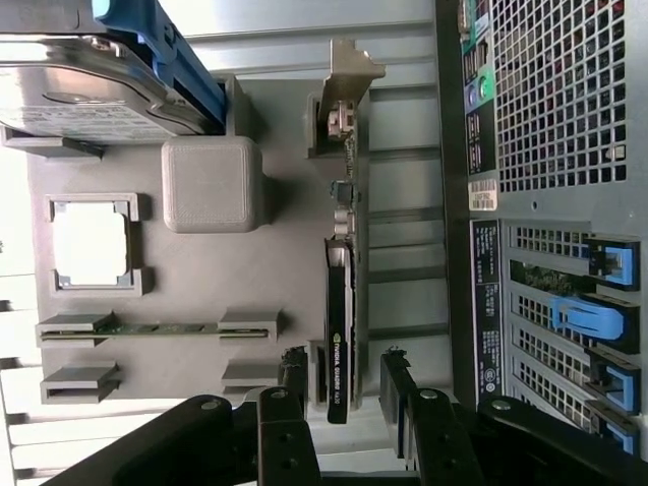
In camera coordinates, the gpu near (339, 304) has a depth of 7.5 in.
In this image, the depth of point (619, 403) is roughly 5.1 in.
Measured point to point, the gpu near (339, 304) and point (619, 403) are 4.4 in apart.
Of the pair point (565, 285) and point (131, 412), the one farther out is point (131, 412).
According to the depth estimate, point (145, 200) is 10.1 in from the camera.
